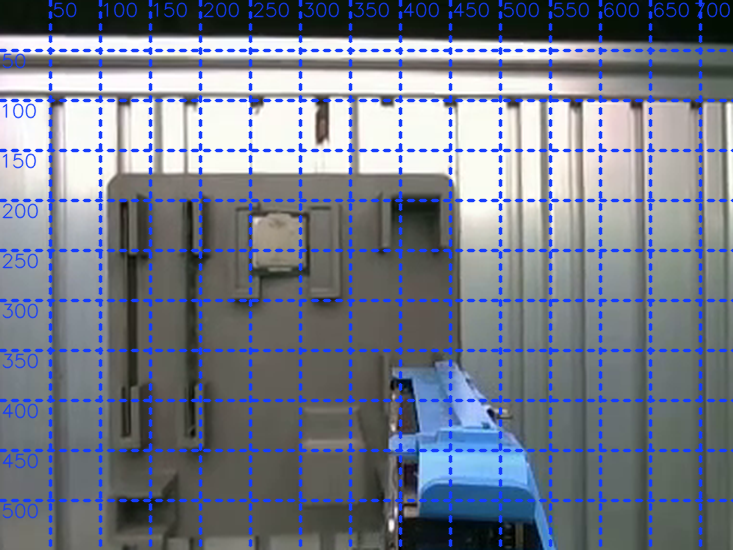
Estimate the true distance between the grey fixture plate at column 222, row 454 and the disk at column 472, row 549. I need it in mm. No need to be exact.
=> Approximately 366 mm.
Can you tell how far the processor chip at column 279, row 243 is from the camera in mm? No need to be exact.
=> Approximately 453 mm.
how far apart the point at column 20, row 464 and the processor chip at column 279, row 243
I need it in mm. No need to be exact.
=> Approximately 207 mm.
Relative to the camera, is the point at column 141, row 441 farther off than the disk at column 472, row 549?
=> Yes.
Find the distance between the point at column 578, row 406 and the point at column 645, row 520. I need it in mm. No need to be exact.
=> Approximately 86 mm.
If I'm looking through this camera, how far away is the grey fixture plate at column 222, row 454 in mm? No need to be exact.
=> Approximately 457 mm.
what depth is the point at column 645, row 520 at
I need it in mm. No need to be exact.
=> Approximately 476 mm.
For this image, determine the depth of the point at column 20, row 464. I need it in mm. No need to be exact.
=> Approximately 465 mm.
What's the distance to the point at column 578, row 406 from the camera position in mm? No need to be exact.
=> Approximately 477 mm.
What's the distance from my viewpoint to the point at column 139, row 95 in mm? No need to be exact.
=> Approximately 470 mm.
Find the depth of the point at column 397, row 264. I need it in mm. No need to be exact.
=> Approximately 463 mm.
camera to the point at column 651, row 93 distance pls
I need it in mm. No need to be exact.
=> Approximately 480 mm.
